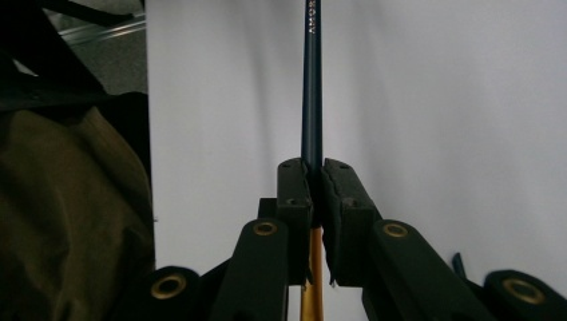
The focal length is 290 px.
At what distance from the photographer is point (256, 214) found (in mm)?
186

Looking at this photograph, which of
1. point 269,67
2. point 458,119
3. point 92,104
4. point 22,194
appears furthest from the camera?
point 92,104

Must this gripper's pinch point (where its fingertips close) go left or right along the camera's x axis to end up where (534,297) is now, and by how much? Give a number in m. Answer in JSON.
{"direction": "right", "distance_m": 0.035}

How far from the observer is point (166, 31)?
0.245m

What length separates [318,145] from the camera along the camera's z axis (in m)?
0.091

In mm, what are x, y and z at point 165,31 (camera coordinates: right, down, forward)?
(-100, -109, 245)

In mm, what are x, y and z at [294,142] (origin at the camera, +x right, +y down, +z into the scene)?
(8, -12, 197)

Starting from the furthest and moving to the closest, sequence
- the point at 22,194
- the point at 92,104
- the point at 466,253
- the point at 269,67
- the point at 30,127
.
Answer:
the point at 92,104 → the point at 30,127 → the point at 22,194 → the point at 269,67 → the point at 466,253

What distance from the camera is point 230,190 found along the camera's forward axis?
194mm

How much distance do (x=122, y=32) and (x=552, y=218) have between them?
1314 millimetres

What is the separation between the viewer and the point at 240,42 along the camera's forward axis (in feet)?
0.755

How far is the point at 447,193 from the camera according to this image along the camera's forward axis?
0.171m

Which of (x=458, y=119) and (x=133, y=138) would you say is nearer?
(x=458, y=119)

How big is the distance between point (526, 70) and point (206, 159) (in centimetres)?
21.9

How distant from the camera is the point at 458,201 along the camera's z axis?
0.169m

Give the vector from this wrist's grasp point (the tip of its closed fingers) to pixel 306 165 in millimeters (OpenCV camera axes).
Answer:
(-1, -5, -22)

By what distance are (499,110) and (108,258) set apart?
330 mm

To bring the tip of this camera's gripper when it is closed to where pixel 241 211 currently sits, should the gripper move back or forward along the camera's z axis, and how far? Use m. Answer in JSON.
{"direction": "forward", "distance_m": 0.076}

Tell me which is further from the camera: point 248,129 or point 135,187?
point 135,187

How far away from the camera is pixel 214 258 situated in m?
0.182

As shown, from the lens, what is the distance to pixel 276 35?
0.744ft

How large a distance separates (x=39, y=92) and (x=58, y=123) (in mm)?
45

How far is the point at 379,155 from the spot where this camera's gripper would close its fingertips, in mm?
90

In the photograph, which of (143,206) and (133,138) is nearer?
(143,206)

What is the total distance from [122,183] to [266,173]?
194mm

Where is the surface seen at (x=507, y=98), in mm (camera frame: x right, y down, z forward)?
(142, -40, 183)

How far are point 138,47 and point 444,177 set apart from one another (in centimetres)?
116.6
